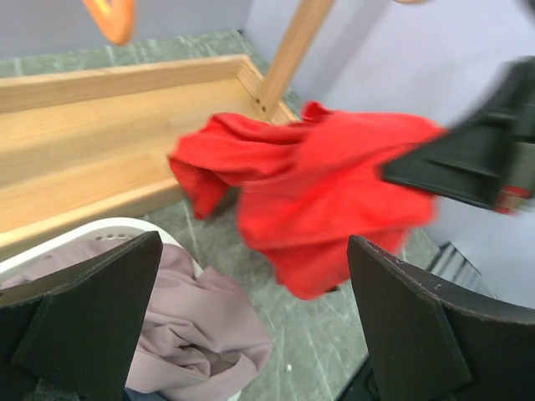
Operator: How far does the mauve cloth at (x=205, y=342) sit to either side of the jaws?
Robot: 4.6 cm to the left
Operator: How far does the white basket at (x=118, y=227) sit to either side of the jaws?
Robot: 16.0 cm to the left
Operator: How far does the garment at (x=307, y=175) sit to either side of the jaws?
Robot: 3.8 cm to the right
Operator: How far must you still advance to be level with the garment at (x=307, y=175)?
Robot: 10.8 cm
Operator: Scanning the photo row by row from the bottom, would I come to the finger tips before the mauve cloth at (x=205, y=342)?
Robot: no
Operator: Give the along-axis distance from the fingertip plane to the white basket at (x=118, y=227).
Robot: 12.5 cm
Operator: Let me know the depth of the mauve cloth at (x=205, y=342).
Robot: 27.7 cm
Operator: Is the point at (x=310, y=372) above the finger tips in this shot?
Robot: no
